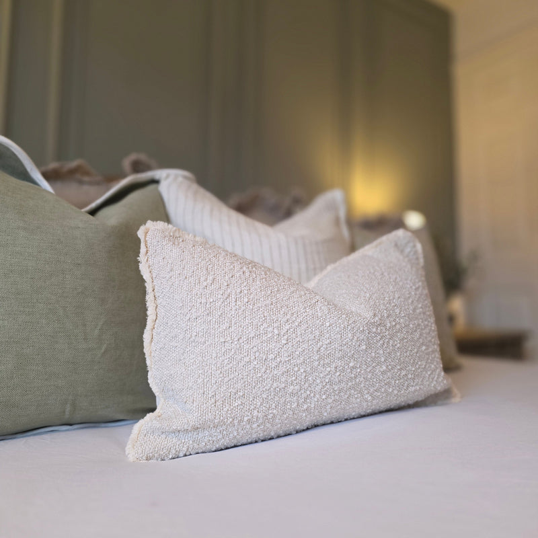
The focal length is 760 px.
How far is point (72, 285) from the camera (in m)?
1.18
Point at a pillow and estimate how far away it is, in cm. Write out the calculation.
Pixel: (277, 343)
Edges: (148, 357), (433, 325)
Size in pixels = sqrt((433 - 148)**2 + (357 - 325)**2) = 287 px
Physical size ~ 43.0 cm
Depth = focal length * physical size / size in pixels = 760 * 43.0 / 287 = 113.9 cm
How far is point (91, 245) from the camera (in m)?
1.20
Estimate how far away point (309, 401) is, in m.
1.14
